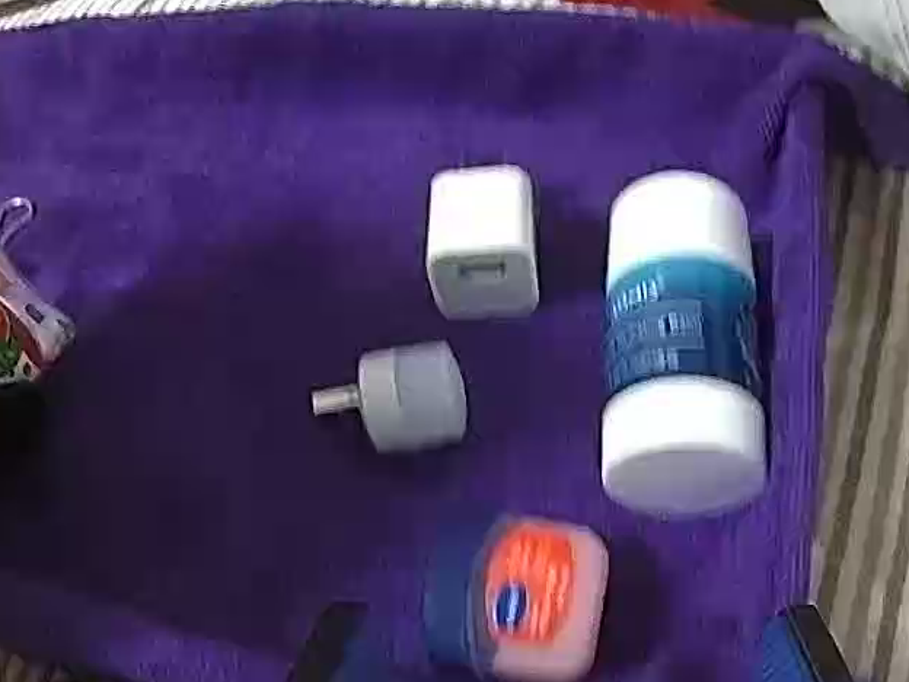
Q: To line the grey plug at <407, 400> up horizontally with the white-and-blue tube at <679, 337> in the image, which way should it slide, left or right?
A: right
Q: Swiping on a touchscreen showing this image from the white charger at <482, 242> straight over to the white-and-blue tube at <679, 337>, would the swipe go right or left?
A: right
